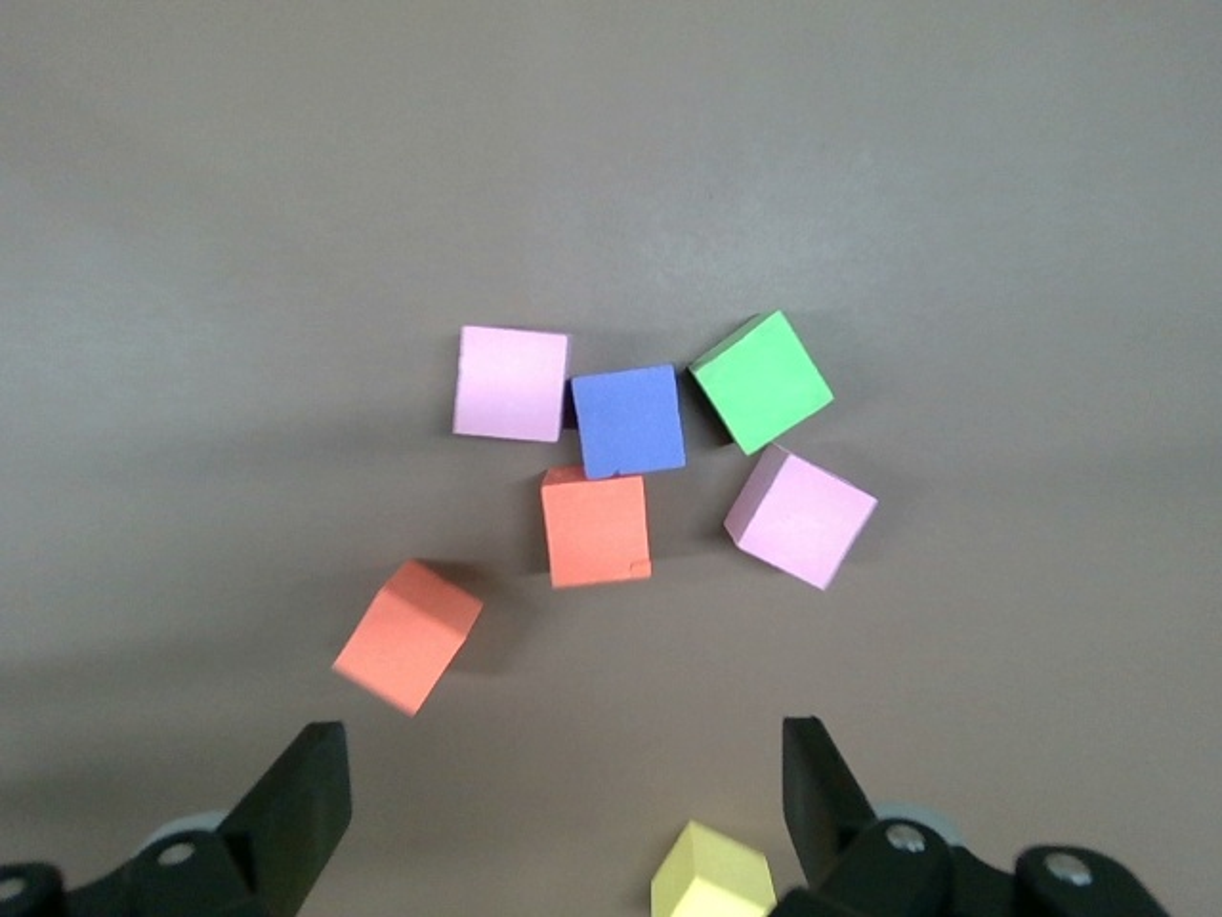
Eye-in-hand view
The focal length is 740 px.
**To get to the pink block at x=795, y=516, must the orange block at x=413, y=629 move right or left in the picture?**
right

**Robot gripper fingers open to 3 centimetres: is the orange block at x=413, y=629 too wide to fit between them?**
yes

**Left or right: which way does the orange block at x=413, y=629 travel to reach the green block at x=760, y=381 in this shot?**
right

